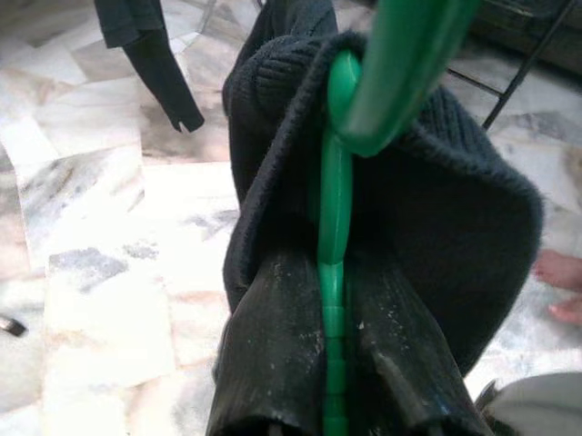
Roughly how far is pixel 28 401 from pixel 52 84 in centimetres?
97.5

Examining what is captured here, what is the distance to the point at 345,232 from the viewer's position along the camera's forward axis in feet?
0.232

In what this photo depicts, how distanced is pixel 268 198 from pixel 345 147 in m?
0.021

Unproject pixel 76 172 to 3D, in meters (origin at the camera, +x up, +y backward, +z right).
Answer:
(0.132, -1.006, -0.609)

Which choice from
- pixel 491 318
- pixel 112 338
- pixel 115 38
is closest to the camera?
pixel 491 318

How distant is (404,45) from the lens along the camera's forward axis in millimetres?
62

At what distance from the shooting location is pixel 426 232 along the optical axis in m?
0.084

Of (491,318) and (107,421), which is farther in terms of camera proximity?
(107,421)

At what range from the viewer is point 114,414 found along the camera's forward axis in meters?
0.720

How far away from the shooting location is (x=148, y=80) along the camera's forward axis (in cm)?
82.8

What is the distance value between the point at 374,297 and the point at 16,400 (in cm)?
94.5

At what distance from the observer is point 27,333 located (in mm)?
786

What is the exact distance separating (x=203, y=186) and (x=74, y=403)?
0.567 meters

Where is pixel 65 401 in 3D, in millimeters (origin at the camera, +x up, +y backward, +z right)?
(-367, -728, -464)

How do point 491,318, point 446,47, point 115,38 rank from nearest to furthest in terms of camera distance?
point 446,47 < point 491,318 < point 115,38

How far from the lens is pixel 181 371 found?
761 mm

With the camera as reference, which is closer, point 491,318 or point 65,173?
point 491,318

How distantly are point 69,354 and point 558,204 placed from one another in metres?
1.280

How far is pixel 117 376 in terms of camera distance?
75.3 centimetres

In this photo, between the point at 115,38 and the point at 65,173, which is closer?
the point at 115,38

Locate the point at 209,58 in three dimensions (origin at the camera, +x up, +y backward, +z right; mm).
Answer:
(563, -1269, -300)

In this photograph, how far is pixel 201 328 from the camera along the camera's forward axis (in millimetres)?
807

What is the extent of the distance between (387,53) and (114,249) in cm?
95.4
